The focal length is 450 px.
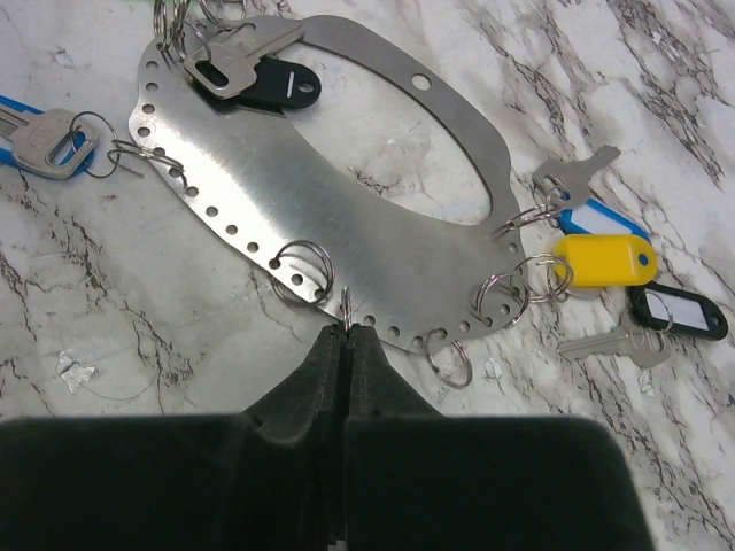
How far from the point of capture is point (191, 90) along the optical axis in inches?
6.64

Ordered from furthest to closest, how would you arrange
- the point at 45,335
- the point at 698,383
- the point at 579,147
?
1. the point at 579,147
2. the point at 698,383
3. the point at 45,335

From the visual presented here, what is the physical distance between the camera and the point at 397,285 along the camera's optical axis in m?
0.167

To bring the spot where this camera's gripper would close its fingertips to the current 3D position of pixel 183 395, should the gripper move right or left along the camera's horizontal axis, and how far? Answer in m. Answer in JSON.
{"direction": "left", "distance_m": 0.053}

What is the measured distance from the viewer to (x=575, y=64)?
0.225 metres

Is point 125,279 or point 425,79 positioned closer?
point 125,279

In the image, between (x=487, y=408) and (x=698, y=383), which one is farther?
(x=698, y=383)

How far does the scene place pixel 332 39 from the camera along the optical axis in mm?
193

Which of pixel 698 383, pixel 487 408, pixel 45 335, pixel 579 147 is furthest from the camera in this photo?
pixel 579 147

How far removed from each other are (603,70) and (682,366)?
150mm

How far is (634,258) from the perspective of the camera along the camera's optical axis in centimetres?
18.8

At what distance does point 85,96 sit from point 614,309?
22.2cm

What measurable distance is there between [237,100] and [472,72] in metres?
0.108

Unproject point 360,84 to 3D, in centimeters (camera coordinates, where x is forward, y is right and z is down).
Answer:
(19.0, -0.5, -8.2)

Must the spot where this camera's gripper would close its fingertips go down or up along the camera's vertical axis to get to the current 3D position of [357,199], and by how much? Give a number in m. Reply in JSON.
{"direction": "up", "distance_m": 0.050}

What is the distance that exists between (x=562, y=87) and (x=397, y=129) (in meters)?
0.092

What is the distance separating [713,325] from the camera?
0.191 m

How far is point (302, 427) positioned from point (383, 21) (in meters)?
0.195

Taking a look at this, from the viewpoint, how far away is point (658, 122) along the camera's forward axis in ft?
0.746

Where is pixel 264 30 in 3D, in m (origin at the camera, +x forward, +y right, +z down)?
(0.186, -0.044, -0.103)

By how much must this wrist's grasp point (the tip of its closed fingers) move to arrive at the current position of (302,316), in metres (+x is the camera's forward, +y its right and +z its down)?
(0.008, -0.018, -0.006)

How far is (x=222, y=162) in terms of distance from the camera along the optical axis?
0.164 meters

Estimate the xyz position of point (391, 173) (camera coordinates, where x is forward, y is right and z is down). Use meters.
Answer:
(0.181, 0.008, -0.042)

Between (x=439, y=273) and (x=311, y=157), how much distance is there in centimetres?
6.6

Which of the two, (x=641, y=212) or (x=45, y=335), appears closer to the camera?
(x=45, y=335)

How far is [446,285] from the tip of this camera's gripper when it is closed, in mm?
45

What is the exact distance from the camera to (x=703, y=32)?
10.15 inches
